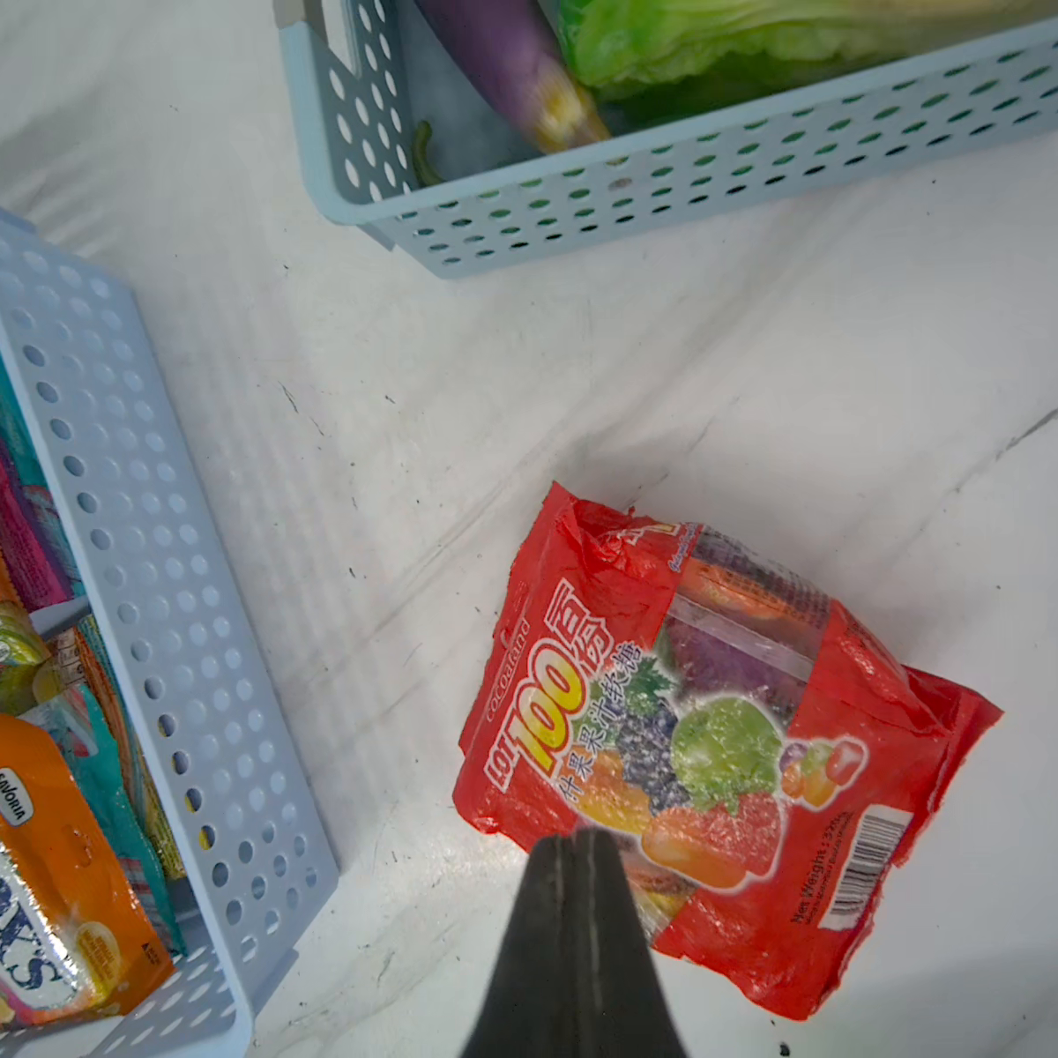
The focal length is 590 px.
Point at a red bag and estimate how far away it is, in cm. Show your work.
Location: (693, 711)
Edges: (497, 623), (892, 863)
Span in pixels = sqrt((892 - 497)^2 + (863 - 623)^2) = 462 px
Real span: about 16.0 cm
Depth = focal length * real span / span in pixels = 590 * 16.0 / 462 = 20.4 cm
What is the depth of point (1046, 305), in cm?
23.9
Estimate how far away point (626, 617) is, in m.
0.21
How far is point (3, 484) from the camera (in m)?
0.28
